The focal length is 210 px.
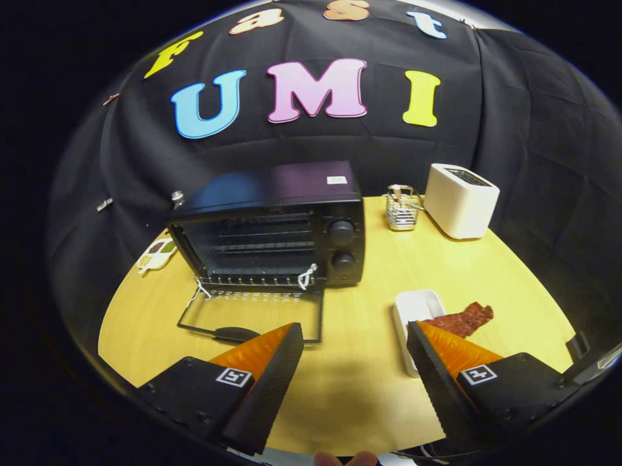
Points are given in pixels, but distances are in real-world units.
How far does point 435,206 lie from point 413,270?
0.269 metres

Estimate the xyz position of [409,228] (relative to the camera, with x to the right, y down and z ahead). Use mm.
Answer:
(251, -16, 502)

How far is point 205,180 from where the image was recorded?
0.775m

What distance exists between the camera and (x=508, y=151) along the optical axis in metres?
0.559

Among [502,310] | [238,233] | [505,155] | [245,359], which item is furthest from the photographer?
[505,155]

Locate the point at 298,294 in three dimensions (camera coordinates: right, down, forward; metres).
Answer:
(-0.026, 0.126, 0.367)

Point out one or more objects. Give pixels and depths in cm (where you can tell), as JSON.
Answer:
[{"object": "wire holder", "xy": [402, 207]}, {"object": "toaster oven", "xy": [273, 223], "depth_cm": 48.8}, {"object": "cord", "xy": [307, 277]}, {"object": "wooden table", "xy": [354, 388], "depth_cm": 19.8}, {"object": "white tray", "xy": [415, 310], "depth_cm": 27.8}, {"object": "white toaster", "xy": [460, 200], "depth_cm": 39.5}]

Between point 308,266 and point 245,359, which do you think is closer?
point 245,359

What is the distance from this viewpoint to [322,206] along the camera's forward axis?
0.910 ft

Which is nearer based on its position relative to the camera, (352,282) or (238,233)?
(352,282)

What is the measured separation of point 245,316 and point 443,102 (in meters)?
1.050

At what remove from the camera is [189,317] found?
1.101 ft

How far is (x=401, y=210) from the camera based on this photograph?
50.0cm

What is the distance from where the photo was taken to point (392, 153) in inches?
29.20

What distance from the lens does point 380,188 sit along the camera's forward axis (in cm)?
82.8

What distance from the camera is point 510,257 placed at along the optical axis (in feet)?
1.136

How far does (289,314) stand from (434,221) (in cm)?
48.8

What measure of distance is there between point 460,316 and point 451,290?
142 mm
